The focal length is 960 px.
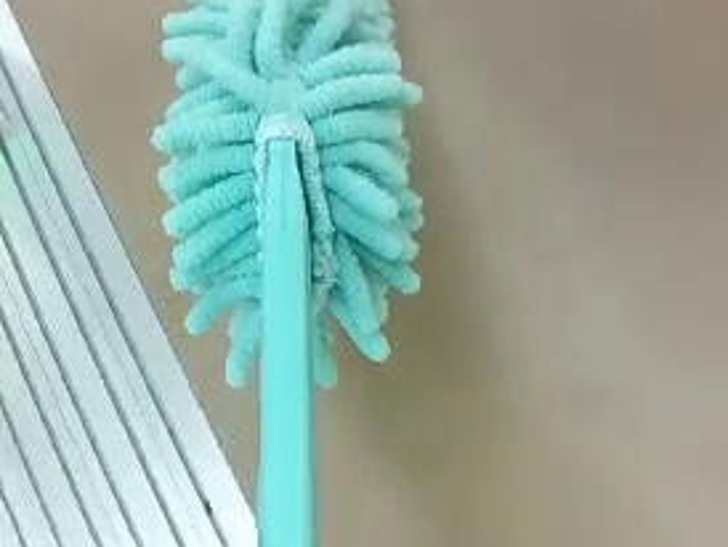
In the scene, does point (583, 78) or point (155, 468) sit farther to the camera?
point (155, 468)

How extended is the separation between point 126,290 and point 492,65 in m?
0.327

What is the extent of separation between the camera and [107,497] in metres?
0.658

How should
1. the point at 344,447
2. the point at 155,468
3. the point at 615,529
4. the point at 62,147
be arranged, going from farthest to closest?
the point at 62,147 > the point at 155,468 > the point at 344,447 > the point at 615,529

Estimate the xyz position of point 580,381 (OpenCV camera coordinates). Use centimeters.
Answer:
(10.9, 5.2, 47.0)

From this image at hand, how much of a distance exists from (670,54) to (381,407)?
0.243 m

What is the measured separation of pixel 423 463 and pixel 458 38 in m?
0.229

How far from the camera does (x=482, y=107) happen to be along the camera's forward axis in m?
0.508

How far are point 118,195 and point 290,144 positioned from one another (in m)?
0.367

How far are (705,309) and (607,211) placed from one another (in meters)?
0.070

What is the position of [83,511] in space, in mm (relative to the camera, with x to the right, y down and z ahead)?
(-201, 172, 660)

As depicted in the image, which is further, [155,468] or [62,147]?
[62,147]

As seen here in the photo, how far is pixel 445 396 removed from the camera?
1.586 ft

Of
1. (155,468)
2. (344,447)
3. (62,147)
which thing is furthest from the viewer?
(62,147)

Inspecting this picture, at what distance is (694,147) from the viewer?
1.570 feet

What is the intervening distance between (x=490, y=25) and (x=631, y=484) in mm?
253

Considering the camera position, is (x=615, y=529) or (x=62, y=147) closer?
(x=615, y=529)

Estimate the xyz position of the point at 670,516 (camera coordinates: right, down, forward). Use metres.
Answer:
(0.153, 0.116, 0.446)

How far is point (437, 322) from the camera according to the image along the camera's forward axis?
0.492 metres

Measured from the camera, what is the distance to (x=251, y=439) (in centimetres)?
50.1

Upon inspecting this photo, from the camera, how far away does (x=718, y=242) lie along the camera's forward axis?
467mm

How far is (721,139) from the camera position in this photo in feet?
1.563

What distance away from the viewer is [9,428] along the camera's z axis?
68.8 centimetres
